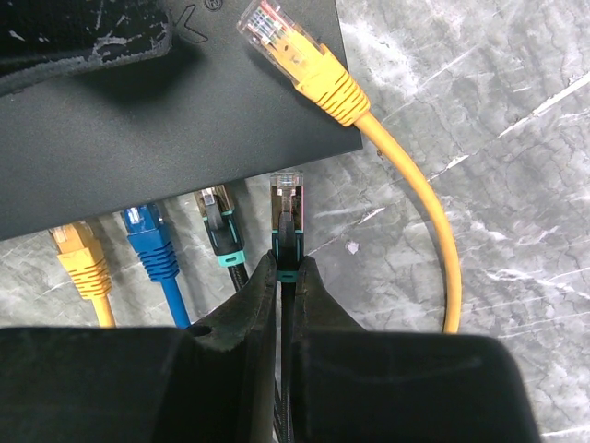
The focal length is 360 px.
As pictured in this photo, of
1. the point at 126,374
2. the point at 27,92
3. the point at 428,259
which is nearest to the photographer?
the point at 126,374

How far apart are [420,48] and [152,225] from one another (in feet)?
0.40

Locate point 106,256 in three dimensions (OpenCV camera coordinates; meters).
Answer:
(-0.086, 0.016, 0.159)

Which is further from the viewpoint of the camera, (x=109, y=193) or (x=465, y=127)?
(x=465, y=127)

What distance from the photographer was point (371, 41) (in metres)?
0.14

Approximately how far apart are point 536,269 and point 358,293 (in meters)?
0.09

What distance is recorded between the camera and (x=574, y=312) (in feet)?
0.59

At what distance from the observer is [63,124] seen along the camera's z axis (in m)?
0.12

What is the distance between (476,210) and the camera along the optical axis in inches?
6.25

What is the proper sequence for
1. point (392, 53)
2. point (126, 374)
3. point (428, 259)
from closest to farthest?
point (126, 374) → point (392, 53) → point (428, 259)

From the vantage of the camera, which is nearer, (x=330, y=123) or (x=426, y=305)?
(x=330, y=123)

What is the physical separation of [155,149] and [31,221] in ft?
0.17

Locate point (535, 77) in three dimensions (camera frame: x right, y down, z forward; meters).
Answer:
(0.092, -0.056, 0.141)

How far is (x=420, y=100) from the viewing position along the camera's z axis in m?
0.14

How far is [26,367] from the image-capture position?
0.03 meters

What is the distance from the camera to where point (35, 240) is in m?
0.15

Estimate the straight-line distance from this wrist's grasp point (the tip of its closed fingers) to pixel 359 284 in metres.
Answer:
0.04

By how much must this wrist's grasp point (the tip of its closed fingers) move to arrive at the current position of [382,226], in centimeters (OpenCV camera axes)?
(4.1, -1.5, 1.0)

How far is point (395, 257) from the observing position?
165 mm

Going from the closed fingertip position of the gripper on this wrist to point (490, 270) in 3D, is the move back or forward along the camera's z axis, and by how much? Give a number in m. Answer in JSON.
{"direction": "forward", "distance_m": 0.020}

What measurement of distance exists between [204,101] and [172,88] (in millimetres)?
10

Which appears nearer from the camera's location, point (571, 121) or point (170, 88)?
point (170, 88)

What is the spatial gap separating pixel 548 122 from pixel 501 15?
4.7 cm

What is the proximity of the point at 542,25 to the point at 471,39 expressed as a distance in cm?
2.7

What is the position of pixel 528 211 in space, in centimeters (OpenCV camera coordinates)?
(10.1, -0.3, 16.0)

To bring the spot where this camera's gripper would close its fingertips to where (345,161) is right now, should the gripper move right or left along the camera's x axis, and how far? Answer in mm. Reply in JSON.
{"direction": "right", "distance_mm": 23}

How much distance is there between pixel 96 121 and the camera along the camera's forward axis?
11.6cm
